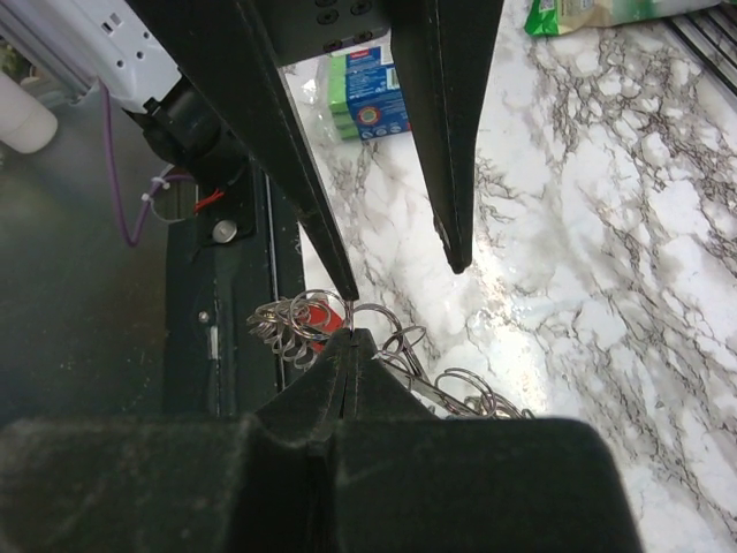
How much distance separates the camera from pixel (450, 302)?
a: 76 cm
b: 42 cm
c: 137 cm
b
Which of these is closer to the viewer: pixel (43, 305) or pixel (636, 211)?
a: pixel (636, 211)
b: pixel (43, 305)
a
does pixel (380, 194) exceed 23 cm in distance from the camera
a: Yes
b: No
a
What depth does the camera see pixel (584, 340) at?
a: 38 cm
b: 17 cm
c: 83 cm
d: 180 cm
a
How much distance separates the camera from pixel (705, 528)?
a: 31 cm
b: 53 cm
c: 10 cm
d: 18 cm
a
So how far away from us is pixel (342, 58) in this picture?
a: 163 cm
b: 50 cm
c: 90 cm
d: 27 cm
b
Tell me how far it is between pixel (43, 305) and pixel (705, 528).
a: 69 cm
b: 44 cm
a
